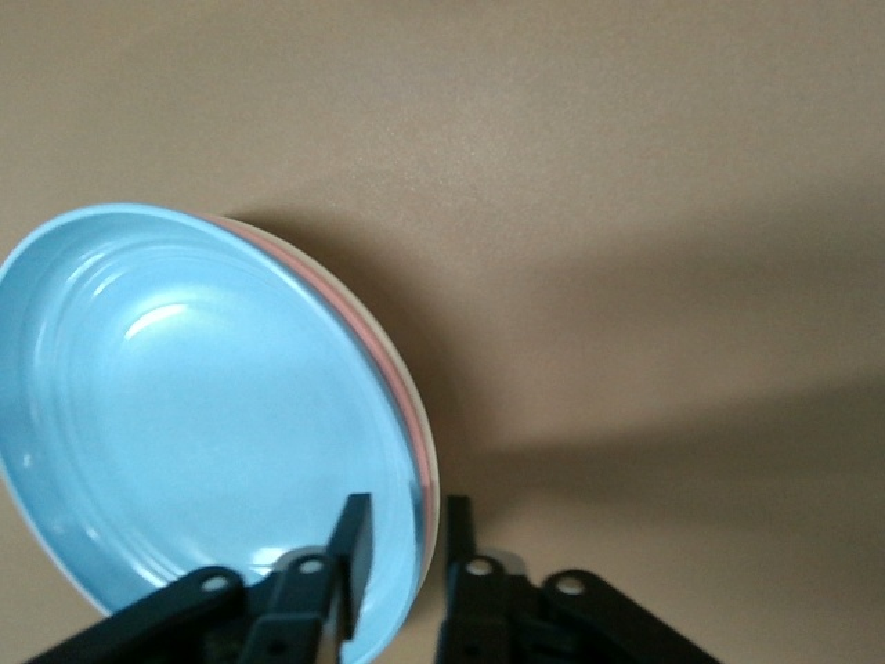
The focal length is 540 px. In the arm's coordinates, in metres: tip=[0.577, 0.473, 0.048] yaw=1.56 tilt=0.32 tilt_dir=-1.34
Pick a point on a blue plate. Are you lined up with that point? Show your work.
Blue plate: pixel (198, 414)
Going straight down, the gripper lands at: (423, 511)
Gap right in the image ≈ -0.108 m
Gap up in the image ≈ 0.016 m
Image right, in the arm's axes = (cos(yaw), sin(yaw)) = (cos(1.56), sin(1.56)) = (0.011, 1.000)
Image up, in the arm's axes = (-sin(yaw), cos(yaw)) = (-1.000, 0.011)
Move = gap right × image right + gap up × image up = -0.108 × (0.011, 1.000) + 0.016 × (-1.000, 0.011) = (-0.017, -0.108) m
New position = tip + move = (0.577, 0.473) + (-0.017, -0.108) = (0.560, 0.365) m
Length of the move = √((-0.017)² + (-0.108)²) = 0.109 m
Lined up (within 0.02 m)? 0.109 ≥ 0.02, so no
